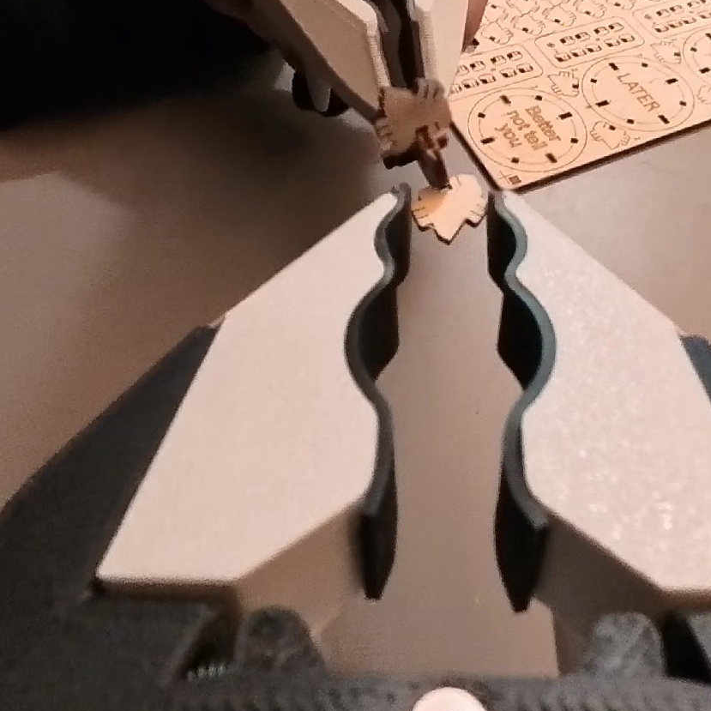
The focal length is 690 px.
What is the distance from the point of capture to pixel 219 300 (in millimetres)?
261

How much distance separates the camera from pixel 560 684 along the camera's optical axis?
2.18 inches

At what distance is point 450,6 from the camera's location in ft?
0.502

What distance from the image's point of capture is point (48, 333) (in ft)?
0.851

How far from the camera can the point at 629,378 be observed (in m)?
0.084

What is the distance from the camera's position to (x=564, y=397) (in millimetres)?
83

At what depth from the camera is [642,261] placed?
258 mm

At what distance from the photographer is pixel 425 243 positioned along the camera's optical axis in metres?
0.268

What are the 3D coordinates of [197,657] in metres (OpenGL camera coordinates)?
(-0.013, -0.025, -0.066)

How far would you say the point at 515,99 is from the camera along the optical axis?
300 millimetres
